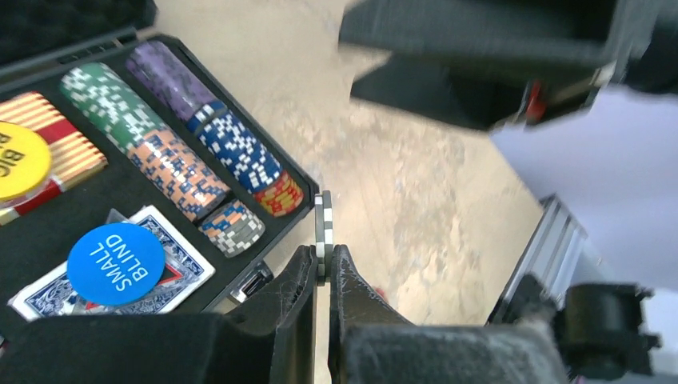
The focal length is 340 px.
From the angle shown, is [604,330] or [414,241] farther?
[414,241]

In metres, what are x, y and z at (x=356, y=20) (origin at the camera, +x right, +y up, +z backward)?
(0.004, 0.058, -0.114)

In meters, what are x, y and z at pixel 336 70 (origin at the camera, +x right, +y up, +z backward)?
(-0.011, 0.172, -0.476)

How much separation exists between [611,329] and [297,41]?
0.481m

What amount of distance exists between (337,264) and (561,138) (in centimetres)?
58.0

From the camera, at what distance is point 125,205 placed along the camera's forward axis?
0.237 meters

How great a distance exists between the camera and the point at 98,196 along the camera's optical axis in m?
0.232

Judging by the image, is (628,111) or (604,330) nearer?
(604,330)

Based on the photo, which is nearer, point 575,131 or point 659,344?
point 659,344

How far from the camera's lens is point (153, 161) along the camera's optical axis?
246mm

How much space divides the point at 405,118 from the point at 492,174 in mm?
183

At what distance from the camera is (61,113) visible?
0.240 m

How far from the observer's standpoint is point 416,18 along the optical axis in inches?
4.41

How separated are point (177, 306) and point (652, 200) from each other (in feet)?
2.154

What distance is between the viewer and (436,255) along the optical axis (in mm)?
436

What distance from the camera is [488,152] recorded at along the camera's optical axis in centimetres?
58.8

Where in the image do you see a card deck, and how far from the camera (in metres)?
(185, 269), 0.232 metres

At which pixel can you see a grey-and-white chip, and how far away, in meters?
(323,221), 0.132 meters

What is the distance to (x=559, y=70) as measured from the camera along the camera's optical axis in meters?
0.104
